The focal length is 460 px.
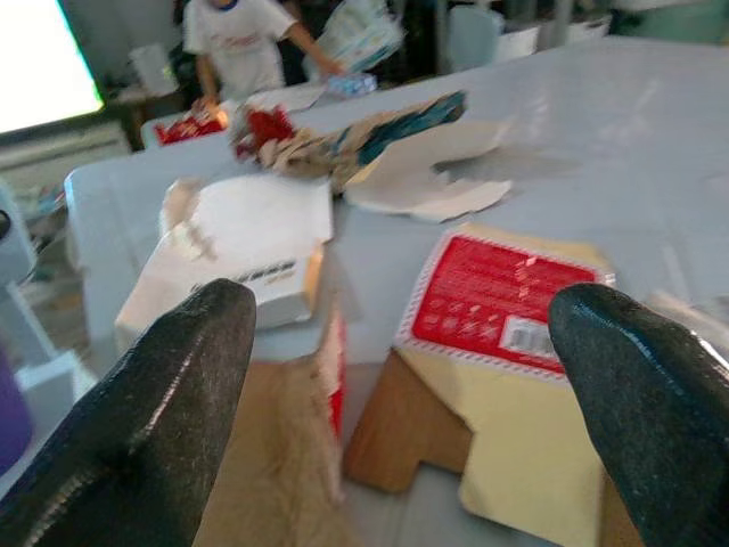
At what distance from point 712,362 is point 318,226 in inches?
9.04

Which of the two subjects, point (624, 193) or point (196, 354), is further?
point (624, 193)

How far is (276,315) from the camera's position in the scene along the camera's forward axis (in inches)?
8.45

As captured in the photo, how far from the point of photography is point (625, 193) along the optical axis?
0.291 m

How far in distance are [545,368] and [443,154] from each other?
0.193 m

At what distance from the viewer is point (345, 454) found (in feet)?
0.503

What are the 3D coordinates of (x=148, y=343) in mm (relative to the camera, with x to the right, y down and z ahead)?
(-33, 11, 70)

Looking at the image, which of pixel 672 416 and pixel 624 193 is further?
pixel 624 193

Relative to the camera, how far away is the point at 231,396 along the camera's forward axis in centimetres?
8.5

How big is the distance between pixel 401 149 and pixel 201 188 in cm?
15.4

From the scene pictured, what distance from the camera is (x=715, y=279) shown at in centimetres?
21.5

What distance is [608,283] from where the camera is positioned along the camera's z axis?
0.683 ft

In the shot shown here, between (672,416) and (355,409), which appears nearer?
(672,416)

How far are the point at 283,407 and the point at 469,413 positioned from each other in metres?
0.066

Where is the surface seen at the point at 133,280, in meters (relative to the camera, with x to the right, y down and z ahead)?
(-0.131, 0.007, 0.264)

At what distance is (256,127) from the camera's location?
1.202 ft

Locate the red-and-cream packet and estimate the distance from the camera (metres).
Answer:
[502,303], 0.199 metres

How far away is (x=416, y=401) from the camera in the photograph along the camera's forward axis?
0.165 m
